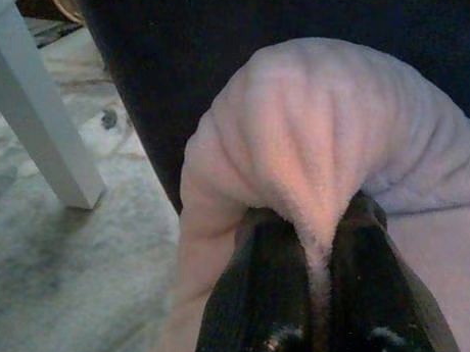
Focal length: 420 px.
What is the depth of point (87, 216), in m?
0.664
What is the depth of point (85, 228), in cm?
64.9
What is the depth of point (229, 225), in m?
0.105
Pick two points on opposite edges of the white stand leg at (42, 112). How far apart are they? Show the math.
Actual size ≈ 6.9 cm
Edge pixels: (14, 131), (61, 100)
Size in the image = √((61 − 14)² + (131 − 100)²) = 56 px
